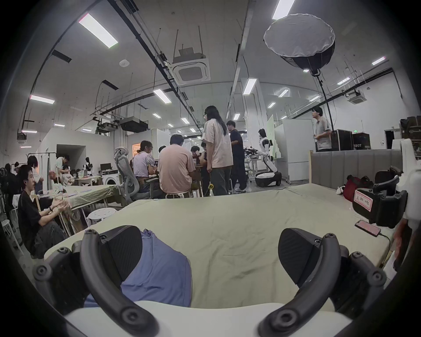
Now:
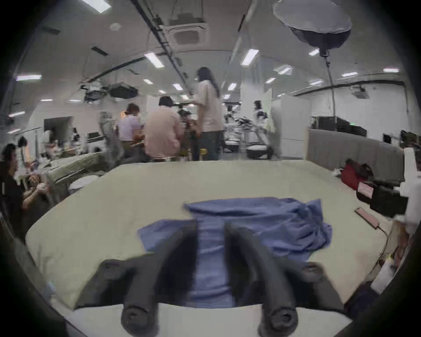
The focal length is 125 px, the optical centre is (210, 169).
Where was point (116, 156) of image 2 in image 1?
[132, 190]
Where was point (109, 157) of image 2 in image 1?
[124, 191]
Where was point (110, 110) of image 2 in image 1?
[123, 143]
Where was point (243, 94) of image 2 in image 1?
[247, 123]
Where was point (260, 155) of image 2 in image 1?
[269, 182]
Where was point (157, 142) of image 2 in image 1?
[171, 179]
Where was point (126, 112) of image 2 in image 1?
[140, 150]
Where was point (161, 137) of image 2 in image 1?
[175, 173]
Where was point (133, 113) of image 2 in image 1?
[146, 150]
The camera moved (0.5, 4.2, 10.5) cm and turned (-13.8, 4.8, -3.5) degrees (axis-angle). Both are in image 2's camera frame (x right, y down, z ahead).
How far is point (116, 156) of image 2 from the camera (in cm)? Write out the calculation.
In image 1: (132, 190)
Lens distortion: too large to triangulate
Depth by eye ≈ 136.2 cm
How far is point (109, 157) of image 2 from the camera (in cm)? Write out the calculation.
In image 1: (124, 191)
Lens distortion: too large to triangulate
Depth by eye ≈ 134.3 cm
